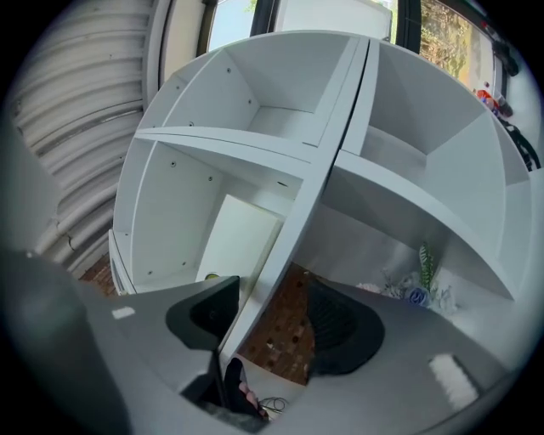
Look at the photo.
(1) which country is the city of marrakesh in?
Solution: morocco
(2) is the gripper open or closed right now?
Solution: the gripper is open.
(3) If you stretched a string from the surface at 221,149 straight to the white shelf at 256,140, how long would it be?
Solution: about 4.1 centimeters
(4) what is distance of the white shelf at 256,140 to the camera
Solution: about 10.9 centimeters
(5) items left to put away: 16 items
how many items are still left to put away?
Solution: there are 16 items left to put away.
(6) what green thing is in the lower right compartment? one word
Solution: plant
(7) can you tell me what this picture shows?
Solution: a wide-angle view of white cubby shelves with a dark gripper in front, a pale panel in one compartment and a leafy decoration in another.
